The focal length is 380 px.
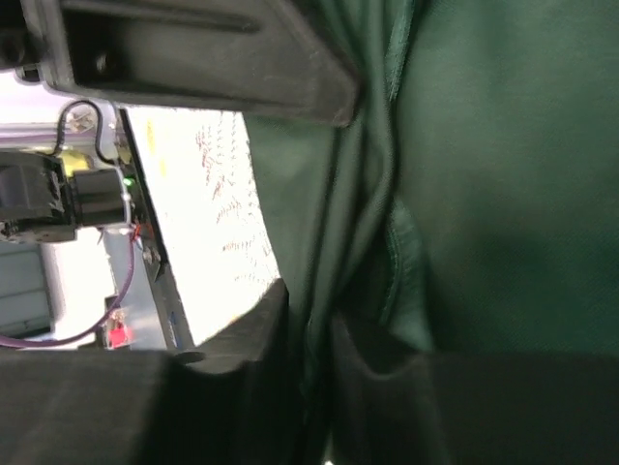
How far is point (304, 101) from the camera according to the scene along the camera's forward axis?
11.0cm

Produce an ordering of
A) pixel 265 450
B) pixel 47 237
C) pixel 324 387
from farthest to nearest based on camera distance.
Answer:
pixel 47 237 > pixel 324 387 > pixel 265 450

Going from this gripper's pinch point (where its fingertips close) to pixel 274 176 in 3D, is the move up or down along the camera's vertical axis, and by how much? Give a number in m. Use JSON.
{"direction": "up", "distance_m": 0.041}

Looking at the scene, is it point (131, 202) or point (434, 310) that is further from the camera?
point (131, 202)

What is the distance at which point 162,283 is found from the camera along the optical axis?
1.367 feet

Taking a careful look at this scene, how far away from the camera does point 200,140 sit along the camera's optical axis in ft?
0.81

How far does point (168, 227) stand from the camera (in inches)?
13.78

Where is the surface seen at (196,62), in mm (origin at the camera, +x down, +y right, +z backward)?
(-49, -32, -107)

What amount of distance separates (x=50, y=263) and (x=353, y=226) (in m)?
2.51

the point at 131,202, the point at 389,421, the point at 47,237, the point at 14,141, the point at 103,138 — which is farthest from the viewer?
the point at 14,141

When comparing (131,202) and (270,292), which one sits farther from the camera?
(131,202)

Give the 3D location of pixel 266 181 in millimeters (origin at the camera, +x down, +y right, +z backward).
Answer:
(-20, -16, -141)

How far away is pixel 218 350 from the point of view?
0.254 feet

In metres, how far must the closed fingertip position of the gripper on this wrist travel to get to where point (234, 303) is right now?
0.11

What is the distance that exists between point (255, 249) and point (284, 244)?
2.93 inches

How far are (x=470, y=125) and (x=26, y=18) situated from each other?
11.4cm

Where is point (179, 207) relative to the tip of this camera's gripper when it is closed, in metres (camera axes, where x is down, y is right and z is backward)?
(-0.043, -0.106, -0.162)

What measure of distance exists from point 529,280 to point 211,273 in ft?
0.73

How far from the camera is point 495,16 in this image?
0.284ft

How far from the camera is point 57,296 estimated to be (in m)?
2.14

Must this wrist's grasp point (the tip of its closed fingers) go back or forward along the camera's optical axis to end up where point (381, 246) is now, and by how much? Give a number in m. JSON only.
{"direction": "back", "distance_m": 0.026}

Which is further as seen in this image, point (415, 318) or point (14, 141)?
point (14, 141)

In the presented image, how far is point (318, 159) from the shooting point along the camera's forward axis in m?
0.13

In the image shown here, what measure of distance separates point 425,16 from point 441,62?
0.043ft

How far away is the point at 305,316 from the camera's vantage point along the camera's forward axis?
4.92 inches

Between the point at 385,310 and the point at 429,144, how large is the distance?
5.4cm

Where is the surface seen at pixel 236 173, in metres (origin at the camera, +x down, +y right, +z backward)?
(-0.035, -0.041, -0.212)
